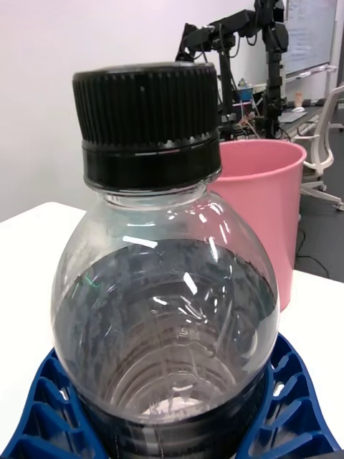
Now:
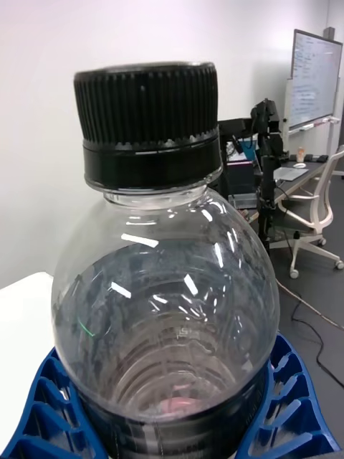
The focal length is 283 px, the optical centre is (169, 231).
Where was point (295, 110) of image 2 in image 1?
[291, 56]
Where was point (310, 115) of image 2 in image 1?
[307, 62]
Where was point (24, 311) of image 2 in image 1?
[39, 228]
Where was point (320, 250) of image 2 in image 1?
[322, 194]
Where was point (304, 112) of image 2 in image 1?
[301, 59]
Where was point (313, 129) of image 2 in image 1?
[310, 77]
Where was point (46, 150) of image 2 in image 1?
[41, 94]
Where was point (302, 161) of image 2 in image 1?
[300, 105]
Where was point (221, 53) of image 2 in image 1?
out of view
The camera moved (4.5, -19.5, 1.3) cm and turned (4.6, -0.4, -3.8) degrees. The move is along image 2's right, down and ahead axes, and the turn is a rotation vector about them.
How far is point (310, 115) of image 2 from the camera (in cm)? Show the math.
In image 1: (307, 62)
Lens distortion: too large to triangulate
Estimated depth ≈ 343.5 cm
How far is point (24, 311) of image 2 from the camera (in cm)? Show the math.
In image 1: (39, 228)
Lens distortion: small
Corrected for the turn = (39, 228) rotated by (-4.6, 0.4, 3.8) degrees = (41, 242)
Disparity in y = 242 - 311 = -69 px
Pixels from centre = 242 - 231 = 11 px
Depth = (focal length · move down - pixels from centre · move ahead) / disparity = (283 · (-19.5) - 11 · 1.3) / (-69) = (-5518.5 - 14.3) / (-69) = -5532.8 / (-69) = 80.2 cm
